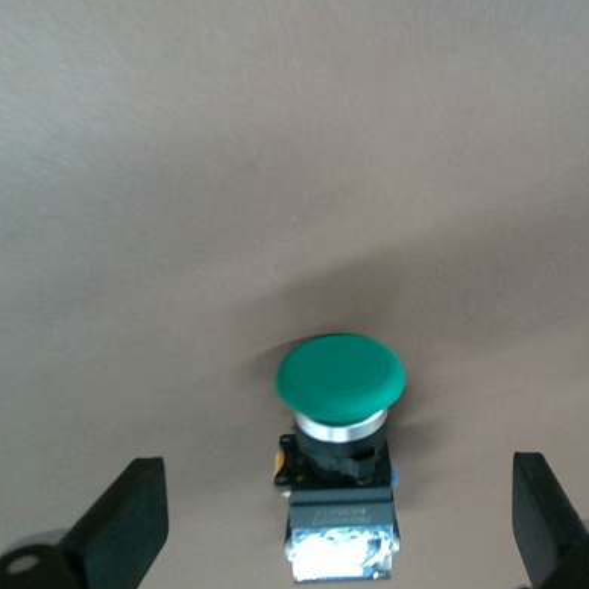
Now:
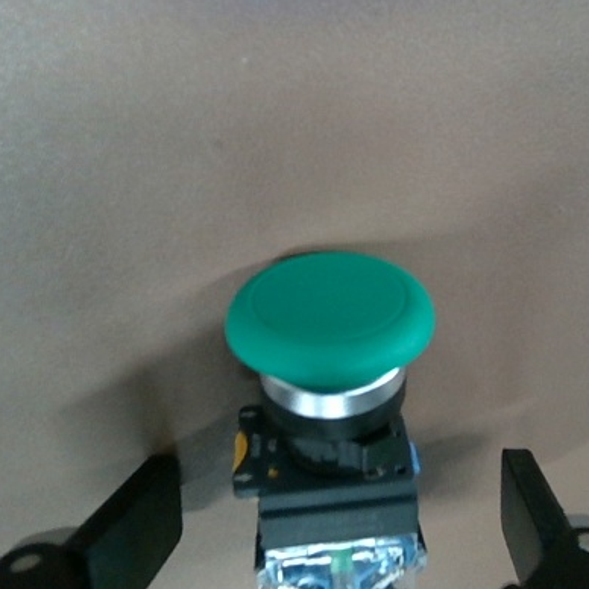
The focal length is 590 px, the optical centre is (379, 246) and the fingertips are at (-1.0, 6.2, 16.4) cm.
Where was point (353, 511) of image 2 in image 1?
[350, 506]
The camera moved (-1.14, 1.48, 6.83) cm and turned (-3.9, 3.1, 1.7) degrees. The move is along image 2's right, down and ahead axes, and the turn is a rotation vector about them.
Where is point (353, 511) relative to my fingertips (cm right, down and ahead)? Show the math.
Match in image 1: (350, 506)
Lens distortion: small
Without the rotation = (350, 506) rotated by (3.9, -3.1, -1.7) degrees = (326, 461)
Disparity in y = 461 - 511 = -50 px
Pixels from centre = 461 - 246 = 215 px
Depth = (focal length * move down - pixels from centre * move ahead) / disparity = (590 * 1.48 - 215 * 6.83) / (-50) = (873.2 - 1468.45) / (-50) = -595.25 / (-50) = 11.9 cm
Right of the camera = (x - centre x) * depth / focal length = (353 - 379) * 11.9 / 590 = -0.5 cm
Down from the camera = (y - centre y) * depth / focal length = (511 - 246) * 11.9 / 590 = 5.3 cm
Offset = (right, down, depth) - fingertips = (-0.5, 5.3, 11.9) - (-1.0, 6.2, 16.4) = (0.5, -0.9, -4.5) cm
Between the fingers? maybe
